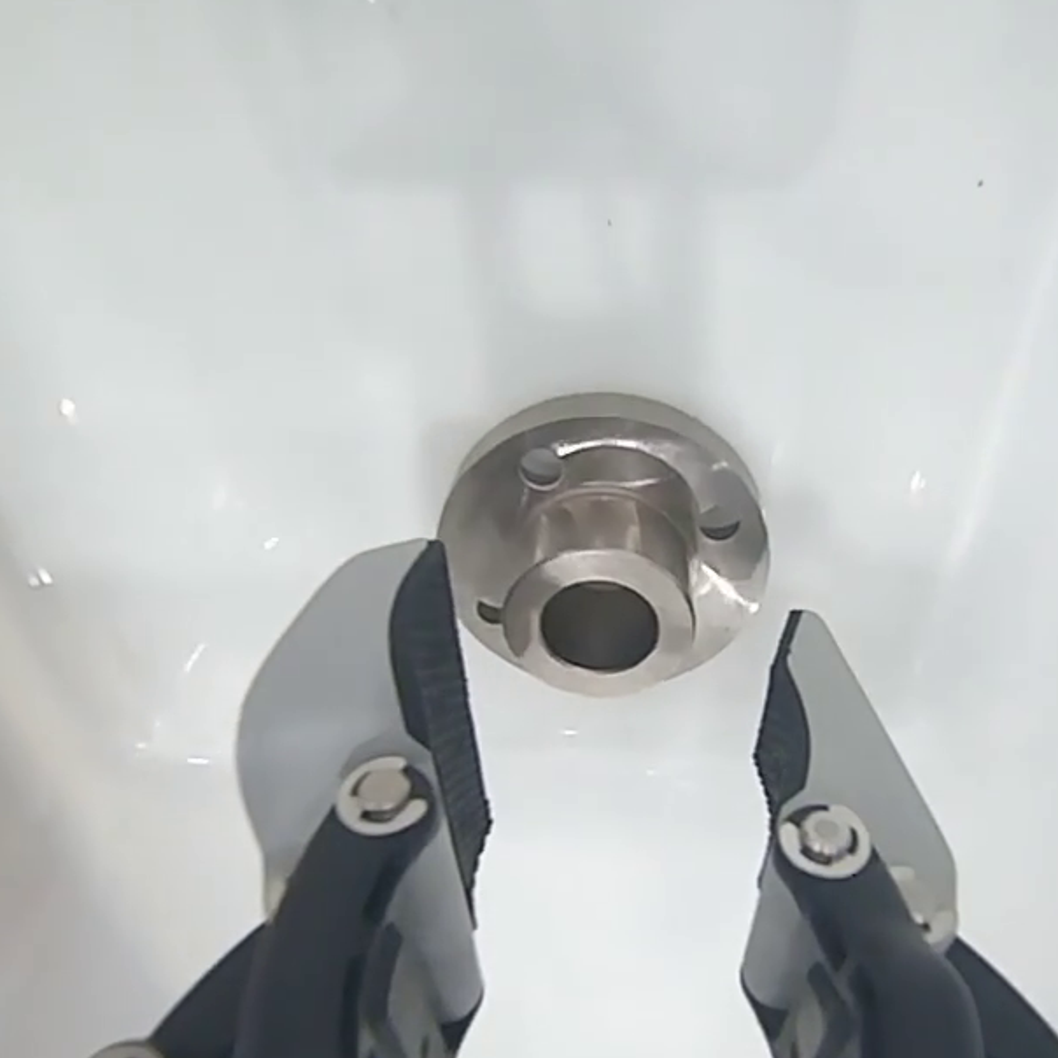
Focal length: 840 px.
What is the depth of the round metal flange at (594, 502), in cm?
13.2
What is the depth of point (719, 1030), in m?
0.272
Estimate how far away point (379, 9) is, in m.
0.098
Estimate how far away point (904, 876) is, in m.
0.089
